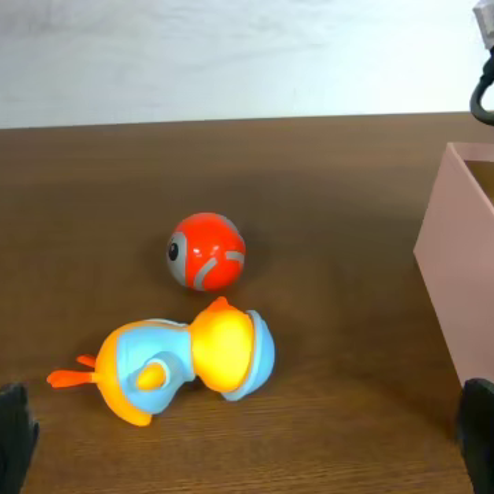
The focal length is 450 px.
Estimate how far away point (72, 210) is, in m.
0.428
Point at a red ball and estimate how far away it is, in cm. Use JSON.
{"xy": [207, 244], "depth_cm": 31.1}
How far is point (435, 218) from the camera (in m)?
0.337
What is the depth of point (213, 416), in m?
0.262
